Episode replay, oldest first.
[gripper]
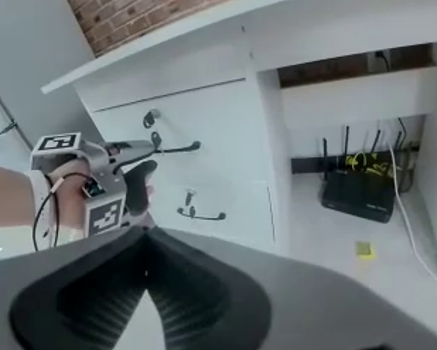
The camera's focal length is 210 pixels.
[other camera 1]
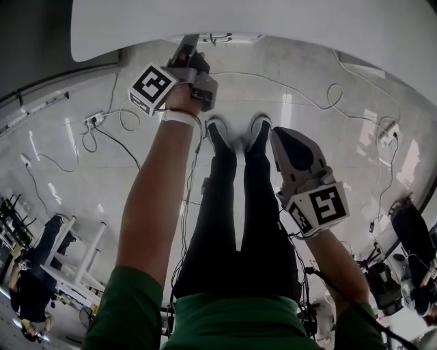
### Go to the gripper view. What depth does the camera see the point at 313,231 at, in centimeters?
78.9 cm

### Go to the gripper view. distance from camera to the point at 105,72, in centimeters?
27.9 cm

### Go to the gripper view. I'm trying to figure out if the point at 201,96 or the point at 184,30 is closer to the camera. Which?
the point at 184,30

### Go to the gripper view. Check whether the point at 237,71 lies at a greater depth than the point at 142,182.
no

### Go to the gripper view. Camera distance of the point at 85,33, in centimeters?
72.4 cm

